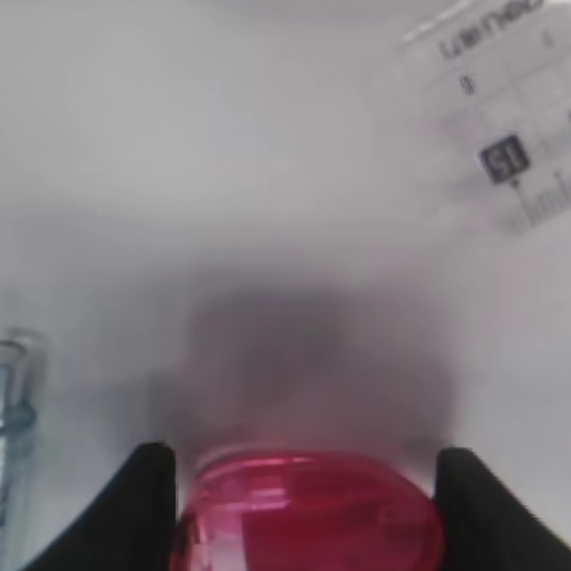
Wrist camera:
Give the depth of the pink pencil sharpener at pixel (307,558) relative to the camera.
94mm
